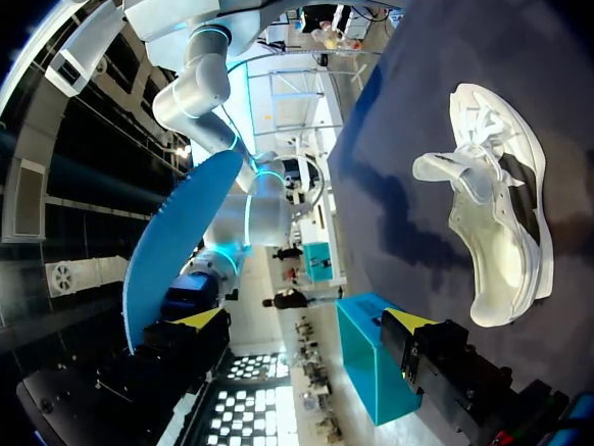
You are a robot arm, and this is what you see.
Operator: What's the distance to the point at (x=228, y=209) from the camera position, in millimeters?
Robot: 417 mm
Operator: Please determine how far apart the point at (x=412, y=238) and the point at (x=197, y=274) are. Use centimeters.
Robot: 44.4 cm
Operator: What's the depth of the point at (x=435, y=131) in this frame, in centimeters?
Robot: 30.0 cm
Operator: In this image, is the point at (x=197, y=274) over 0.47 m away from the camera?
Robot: no
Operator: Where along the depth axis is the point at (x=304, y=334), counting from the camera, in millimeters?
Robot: 6414 mm
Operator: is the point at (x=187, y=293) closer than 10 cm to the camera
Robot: no
